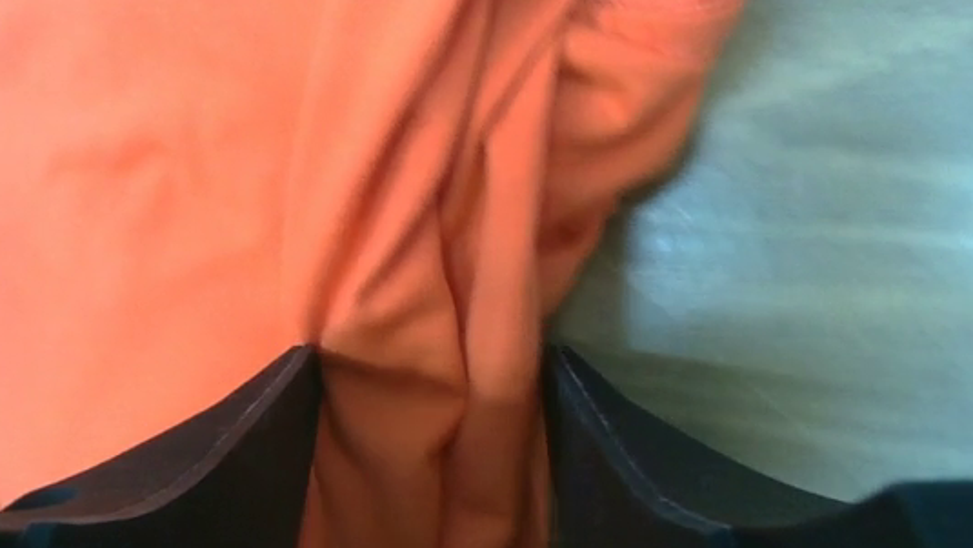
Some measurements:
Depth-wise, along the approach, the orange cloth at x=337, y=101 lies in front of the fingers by 1.9cm.
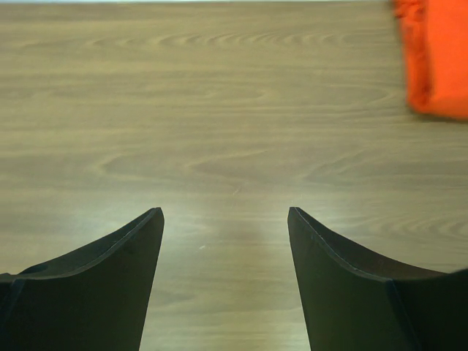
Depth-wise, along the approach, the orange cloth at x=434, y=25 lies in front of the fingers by 26.5cm.
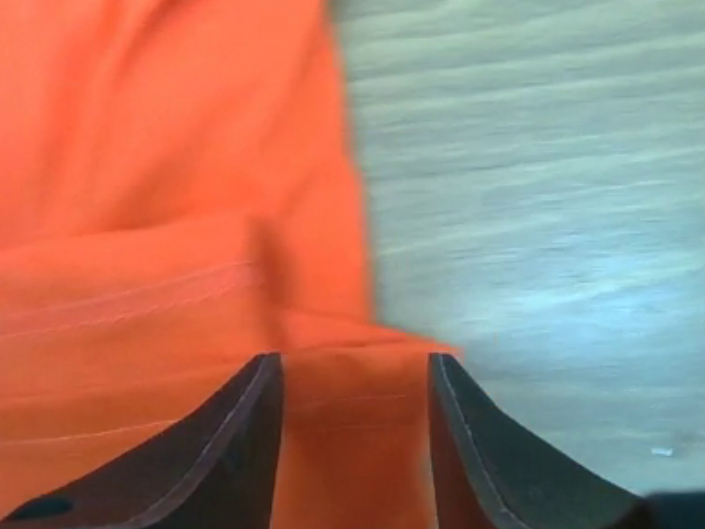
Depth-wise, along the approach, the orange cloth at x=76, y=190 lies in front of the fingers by 5.5cm.
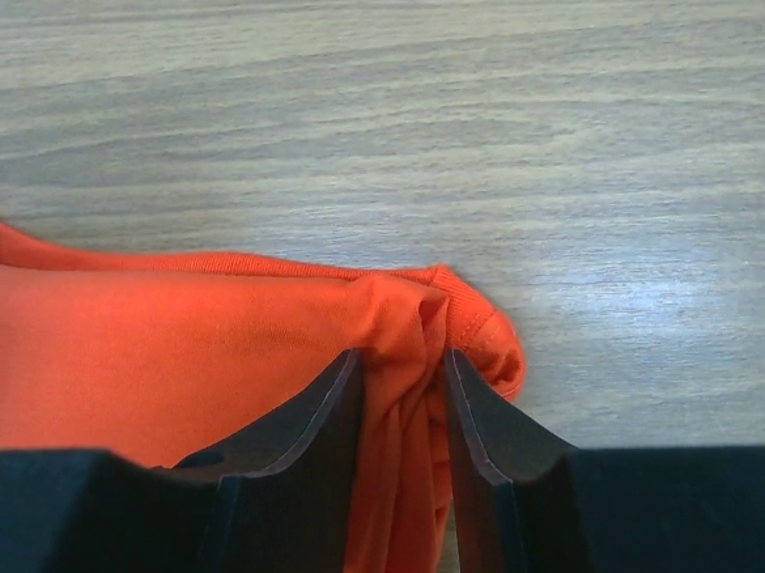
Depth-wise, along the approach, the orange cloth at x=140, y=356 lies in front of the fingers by 0.6cm.
